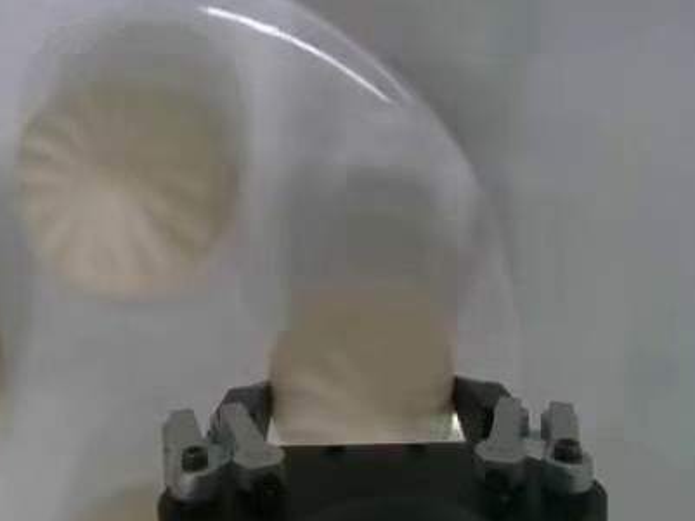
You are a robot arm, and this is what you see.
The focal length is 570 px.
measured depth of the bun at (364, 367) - 22.7 centimetres
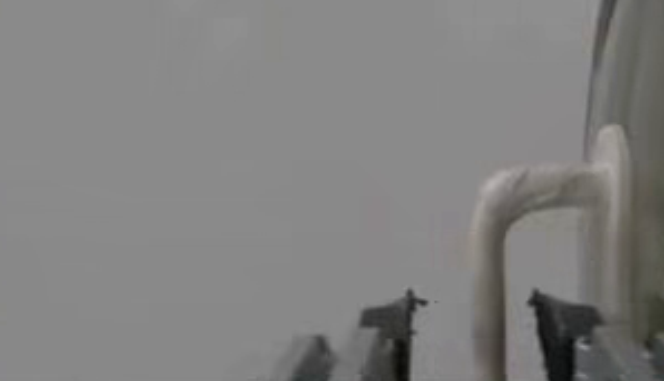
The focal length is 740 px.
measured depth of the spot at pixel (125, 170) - 53.2 centimetres
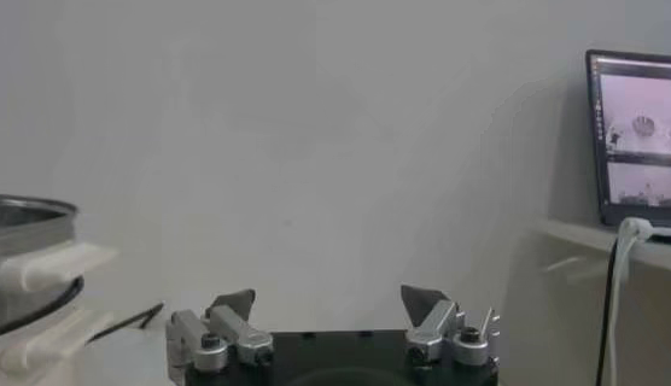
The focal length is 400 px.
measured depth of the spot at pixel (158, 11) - 59.0 centimetres
